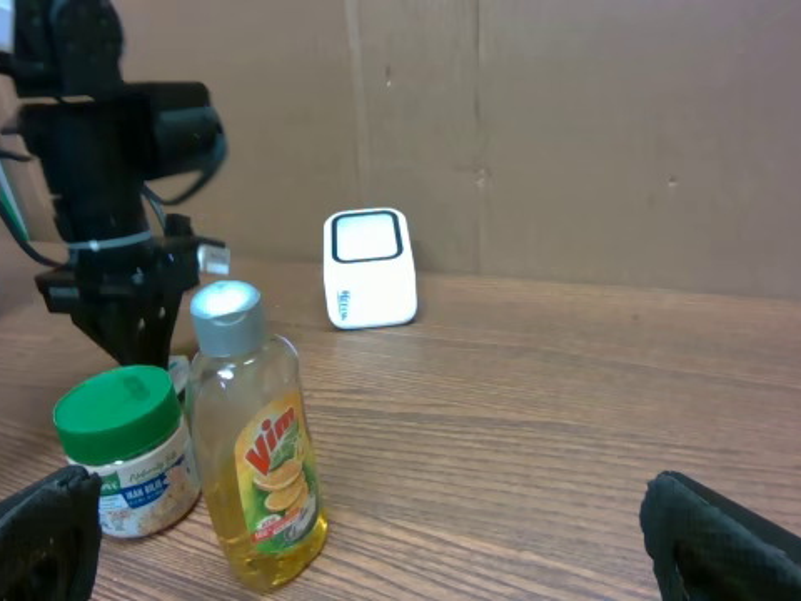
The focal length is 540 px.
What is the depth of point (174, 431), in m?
0.321
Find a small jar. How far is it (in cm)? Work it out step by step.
Location: (117, 416)
Edge pixels: (103, 373), (156, 531)
Size in pixels = sqrt((156 - 103)**2 + (531 - 373)**2) = 167 px
Real size ~ 10.1 cm
Depth = focal length * real size / size in pixels = 540 * 10.1 / 167 = 32.7 cm
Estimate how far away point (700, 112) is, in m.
0.497
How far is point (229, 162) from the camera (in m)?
0.726
